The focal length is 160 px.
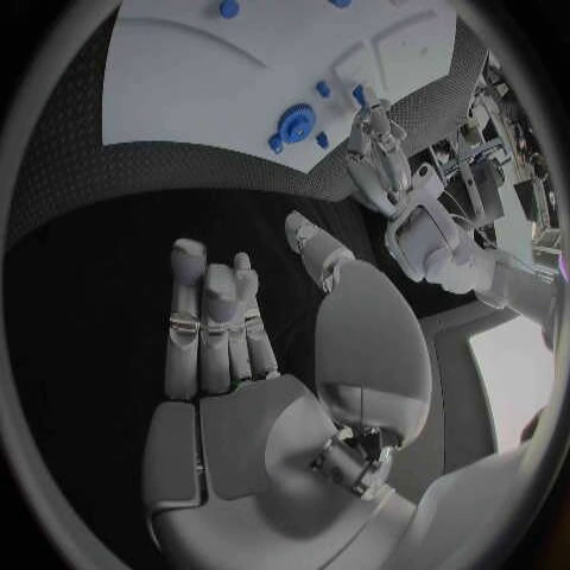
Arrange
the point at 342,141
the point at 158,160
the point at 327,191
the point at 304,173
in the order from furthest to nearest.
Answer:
the point at 327,191
the point at 304,173
the point at 342,141
the point at 158,160

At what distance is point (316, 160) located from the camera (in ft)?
1.100

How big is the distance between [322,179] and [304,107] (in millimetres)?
307

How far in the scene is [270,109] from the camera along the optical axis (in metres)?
0.165

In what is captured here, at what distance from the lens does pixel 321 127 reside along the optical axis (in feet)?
0.756

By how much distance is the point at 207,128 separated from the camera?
0.151 metres

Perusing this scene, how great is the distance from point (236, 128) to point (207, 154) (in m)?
0.054

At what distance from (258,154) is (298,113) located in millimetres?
96

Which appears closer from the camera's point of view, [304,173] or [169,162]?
[169,162]

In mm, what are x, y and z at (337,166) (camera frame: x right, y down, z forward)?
(168, -276, 404)

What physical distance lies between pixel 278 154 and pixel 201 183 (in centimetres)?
14.8

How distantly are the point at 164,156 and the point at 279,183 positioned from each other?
0.281m

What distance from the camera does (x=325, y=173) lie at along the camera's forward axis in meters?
0.424

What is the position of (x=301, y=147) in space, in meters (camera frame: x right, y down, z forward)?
(0.041, -0.215, 0.270)

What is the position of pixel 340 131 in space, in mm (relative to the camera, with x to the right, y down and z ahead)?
(120, -246, 252)

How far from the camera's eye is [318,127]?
0.750 ft

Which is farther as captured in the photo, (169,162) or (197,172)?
(197,172)

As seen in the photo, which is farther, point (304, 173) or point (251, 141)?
point (304, 173)

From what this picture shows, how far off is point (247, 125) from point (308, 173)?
25.4 centimetres

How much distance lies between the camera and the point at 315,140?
26.3 cm

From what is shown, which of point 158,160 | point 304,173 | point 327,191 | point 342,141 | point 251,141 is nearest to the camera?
point 158,160

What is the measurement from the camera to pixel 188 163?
18.5 cm

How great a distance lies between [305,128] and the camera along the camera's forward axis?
0.198 m
